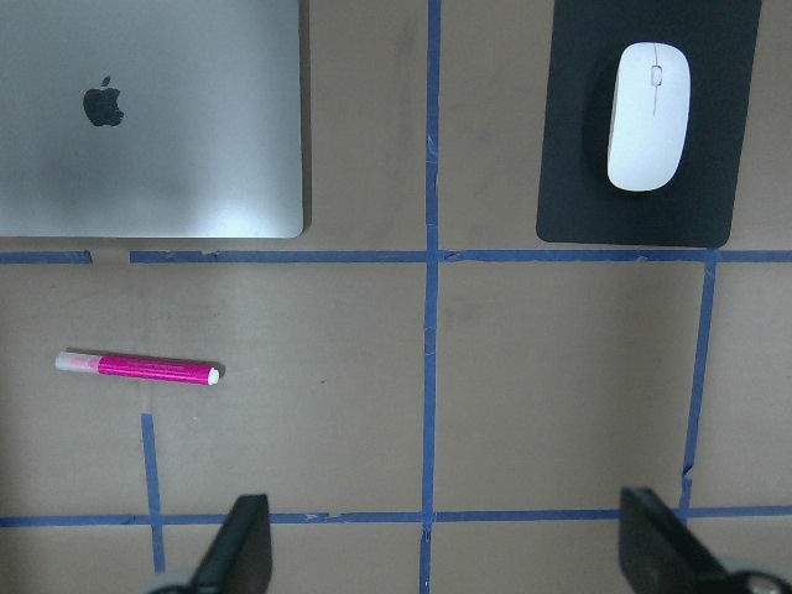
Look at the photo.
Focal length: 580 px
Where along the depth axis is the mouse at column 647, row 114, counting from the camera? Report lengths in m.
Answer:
Roughly 0.446 metres.
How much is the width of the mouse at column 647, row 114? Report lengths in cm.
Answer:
Something like 6.1 centimetres.
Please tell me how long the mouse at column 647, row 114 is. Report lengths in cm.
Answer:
That's around 11.3 centimetres.
